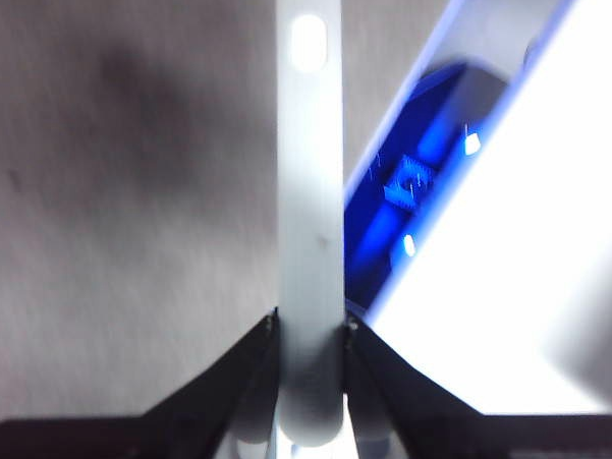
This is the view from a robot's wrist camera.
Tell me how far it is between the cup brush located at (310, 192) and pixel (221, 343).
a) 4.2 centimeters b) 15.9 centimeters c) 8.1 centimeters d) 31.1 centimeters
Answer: b
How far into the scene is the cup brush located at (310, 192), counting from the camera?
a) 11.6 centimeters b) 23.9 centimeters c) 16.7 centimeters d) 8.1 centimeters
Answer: a
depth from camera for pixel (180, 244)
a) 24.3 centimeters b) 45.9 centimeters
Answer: a
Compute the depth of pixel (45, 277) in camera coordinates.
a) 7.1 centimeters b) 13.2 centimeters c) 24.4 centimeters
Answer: c
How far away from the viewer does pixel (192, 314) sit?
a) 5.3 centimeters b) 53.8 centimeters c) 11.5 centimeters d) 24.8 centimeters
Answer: d
